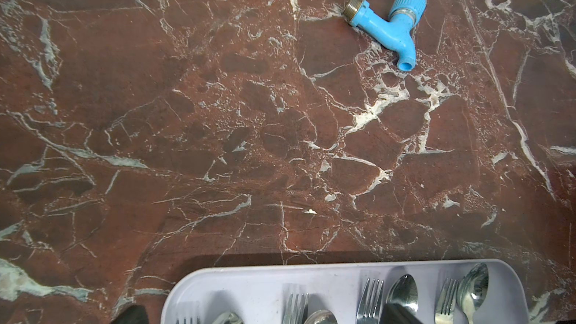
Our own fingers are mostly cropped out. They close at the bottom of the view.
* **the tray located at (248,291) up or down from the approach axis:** down
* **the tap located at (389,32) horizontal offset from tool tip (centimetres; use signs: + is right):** 15
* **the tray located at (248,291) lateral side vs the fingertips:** left
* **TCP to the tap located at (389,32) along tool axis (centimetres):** 28
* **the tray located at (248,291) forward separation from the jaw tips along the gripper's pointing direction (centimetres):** 9
